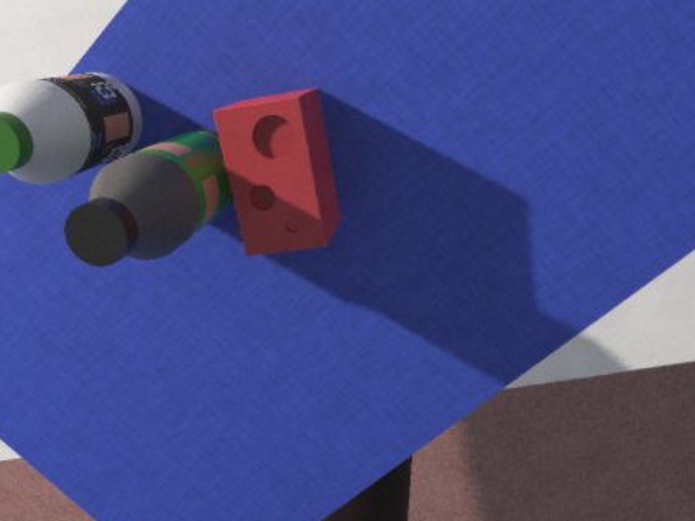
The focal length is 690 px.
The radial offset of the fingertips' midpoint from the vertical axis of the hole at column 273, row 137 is 0.08 m.
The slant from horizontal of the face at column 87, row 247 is 0°.
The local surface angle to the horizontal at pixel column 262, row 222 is 0°.
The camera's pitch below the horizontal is 71°.
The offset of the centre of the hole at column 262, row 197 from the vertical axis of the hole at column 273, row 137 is 0.04 m.
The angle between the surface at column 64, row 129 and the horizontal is 58°.
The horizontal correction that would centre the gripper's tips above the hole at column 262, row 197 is 0.07 m.
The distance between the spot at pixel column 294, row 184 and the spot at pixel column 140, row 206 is 0.10 m.
